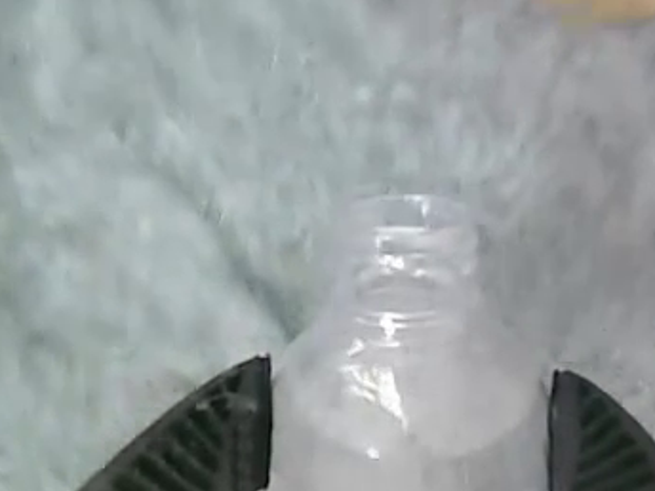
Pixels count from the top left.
| pixel (431,136)–pixel (524,172) distance (mm) | 23 |
| pixel (103,21) ↔ pixel (162,98) distance (mm) | 20 |
| distance from pixel (543,316) to pixel (235,273) (mm) | 74 |
| pixel (153,297) observed depth (mm) | 202 |
| depth reading for pixel (524,172) (mm) | 196 |
| measured depth of pixel (103,21) (mm) | 192 |
| viewer distance to pixel (162,98) (mm) | 194 |
